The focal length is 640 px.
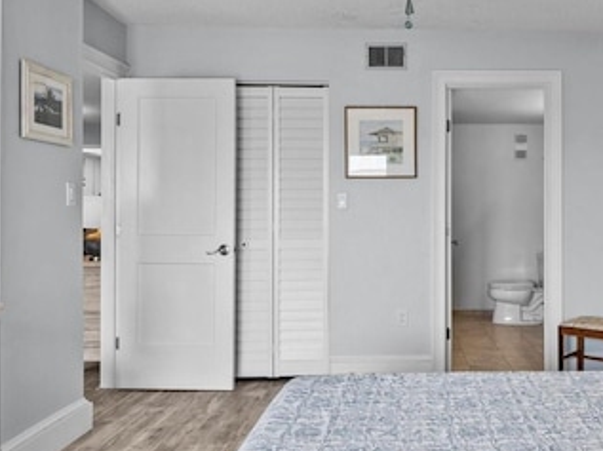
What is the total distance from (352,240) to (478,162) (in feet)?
10.8

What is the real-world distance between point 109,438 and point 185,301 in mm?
1046

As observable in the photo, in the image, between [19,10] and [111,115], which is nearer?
[19,10]

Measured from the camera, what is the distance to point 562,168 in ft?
13.9

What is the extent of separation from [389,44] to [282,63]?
753 mm

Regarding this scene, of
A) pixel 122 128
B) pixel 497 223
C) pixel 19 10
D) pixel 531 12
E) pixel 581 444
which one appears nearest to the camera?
pixel 581 444

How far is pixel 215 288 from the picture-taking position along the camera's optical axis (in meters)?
4.38

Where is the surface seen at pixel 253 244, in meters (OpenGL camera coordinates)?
(-0.30, -0.13, -4.58)

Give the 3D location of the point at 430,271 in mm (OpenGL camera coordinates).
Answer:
(912, -319, -4376)

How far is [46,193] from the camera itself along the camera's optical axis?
11.0ft

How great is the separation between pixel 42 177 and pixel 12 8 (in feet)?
2.53

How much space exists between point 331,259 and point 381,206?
0.51m

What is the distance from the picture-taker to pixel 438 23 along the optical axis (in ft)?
13.6

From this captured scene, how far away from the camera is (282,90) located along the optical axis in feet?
14.8

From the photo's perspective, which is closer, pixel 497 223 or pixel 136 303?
pixel 136 303

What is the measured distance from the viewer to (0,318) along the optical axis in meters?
3.02

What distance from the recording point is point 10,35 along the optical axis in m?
3.04

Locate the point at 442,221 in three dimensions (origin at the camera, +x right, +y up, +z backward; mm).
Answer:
(981, 27, -4316)

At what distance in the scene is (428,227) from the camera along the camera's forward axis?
4.36 m

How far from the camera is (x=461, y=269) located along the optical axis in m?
7.17

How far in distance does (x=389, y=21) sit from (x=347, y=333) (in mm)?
2149

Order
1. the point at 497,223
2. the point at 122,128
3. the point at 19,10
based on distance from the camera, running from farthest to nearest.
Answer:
1. the point at 497,223
2. the point at 122,128
3. the point at 19,10
